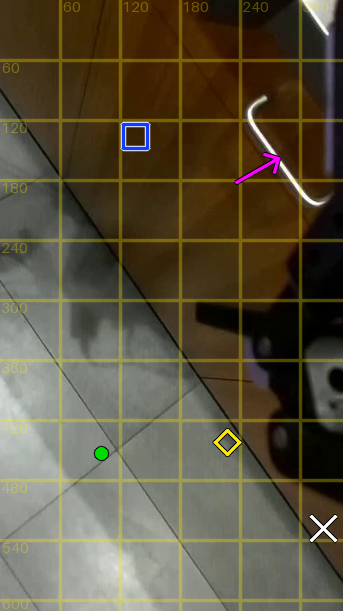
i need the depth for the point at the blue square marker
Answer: 0.674 m
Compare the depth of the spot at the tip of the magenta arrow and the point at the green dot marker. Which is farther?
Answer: the point at the green dot marker
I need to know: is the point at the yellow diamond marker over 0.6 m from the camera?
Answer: yep
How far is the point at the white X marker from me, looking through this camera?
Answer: 1.076 m
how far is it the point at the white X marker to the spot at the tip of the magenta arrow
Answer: 0.876 m
